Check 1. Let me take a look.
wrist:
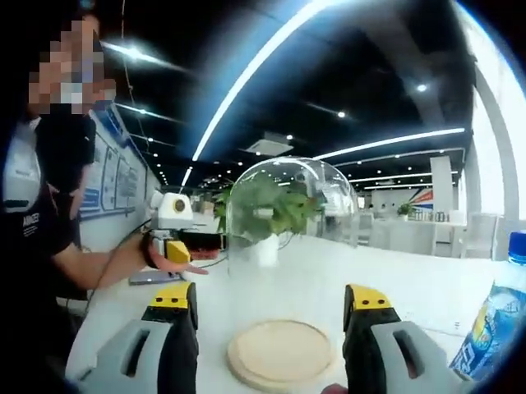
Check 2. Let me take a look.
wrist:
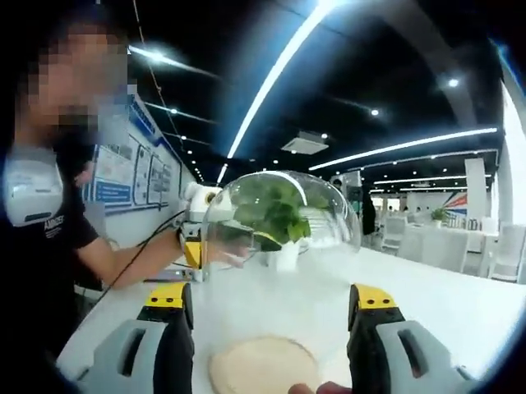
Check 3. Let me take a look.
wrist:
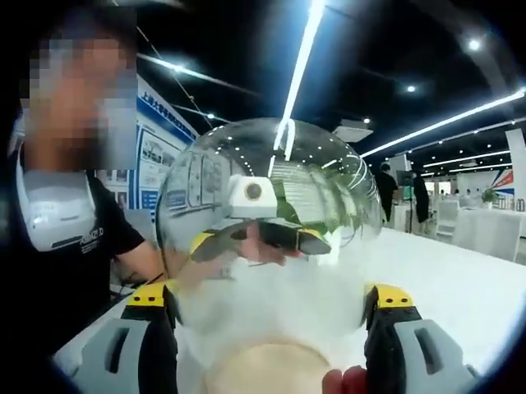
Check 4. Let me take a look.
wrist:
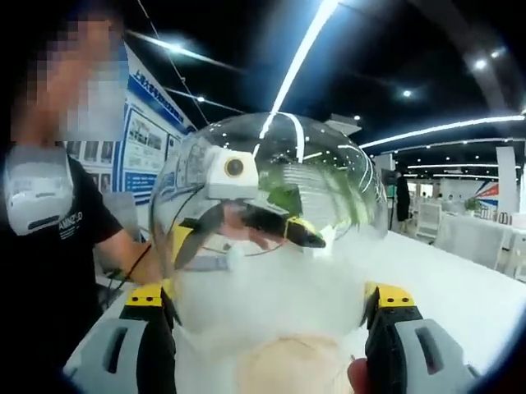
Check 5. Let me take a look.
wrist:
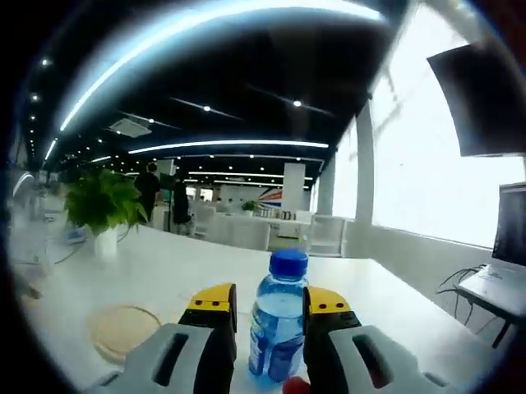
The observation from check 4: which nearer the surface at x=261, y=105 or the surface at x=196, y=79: The surface at x=196, y=79.
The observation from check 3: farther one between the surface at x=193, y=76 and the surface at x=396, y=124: The surface at x=396, y=124.
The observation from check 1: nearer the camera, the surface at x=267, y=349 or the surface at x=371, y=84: The surface at x=267, y=349.
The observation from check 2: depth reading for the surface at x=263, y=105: 301.3 cm.
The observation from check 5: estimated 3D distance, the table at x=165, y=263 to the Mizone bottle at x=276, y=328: 59.1 cm.
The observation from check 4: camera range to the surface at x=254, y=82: 257.8 cm.
